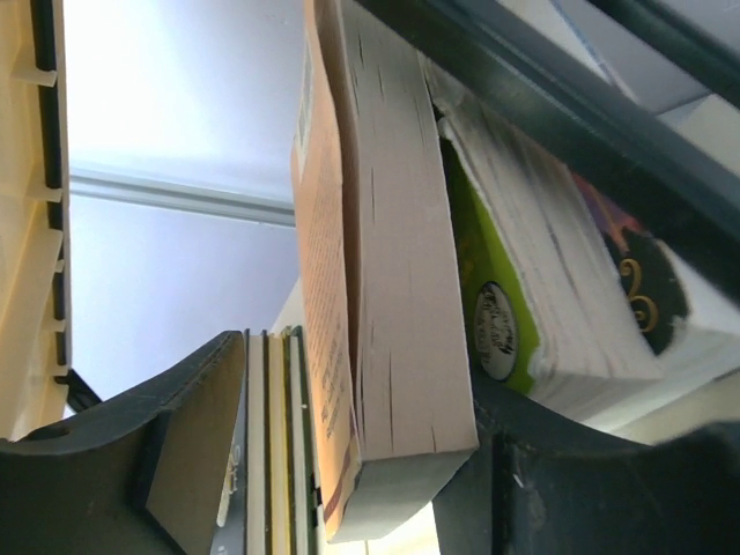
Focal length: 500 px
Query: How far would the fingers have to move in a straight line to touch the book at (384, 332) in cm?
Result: 5.9
